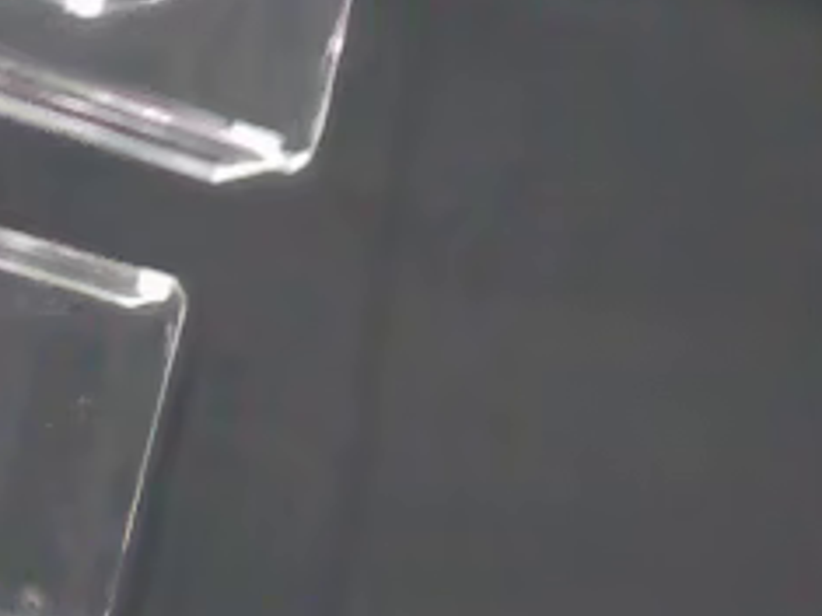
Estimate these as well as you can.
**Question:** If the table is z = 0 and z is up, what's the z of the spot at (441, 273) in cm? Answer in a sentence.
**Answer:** Relative to the table, the height of the spot at (441, 273) is 0.0 cm.

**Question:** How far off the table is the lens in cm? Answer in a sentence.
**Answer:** The camera is 44.4 cm above the table.

